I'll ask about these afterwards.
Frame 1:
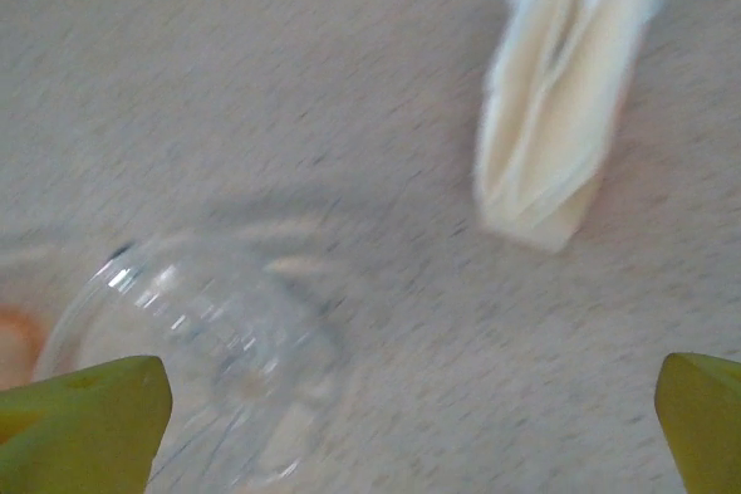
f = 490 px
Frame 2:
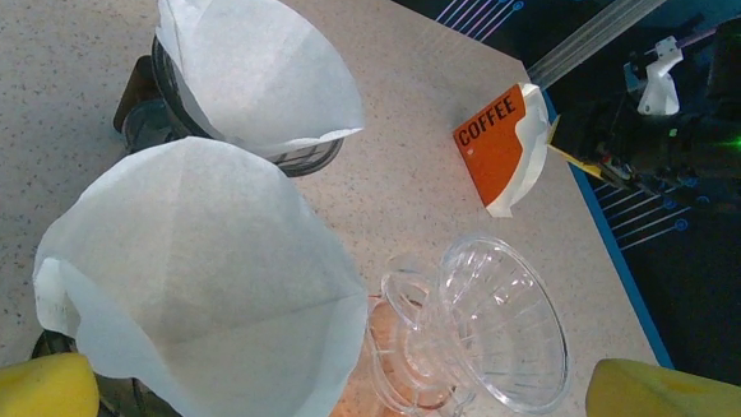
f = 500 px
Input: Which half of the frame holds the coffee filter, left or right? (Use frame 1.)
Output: right
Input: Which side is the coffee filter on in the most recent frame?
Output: left
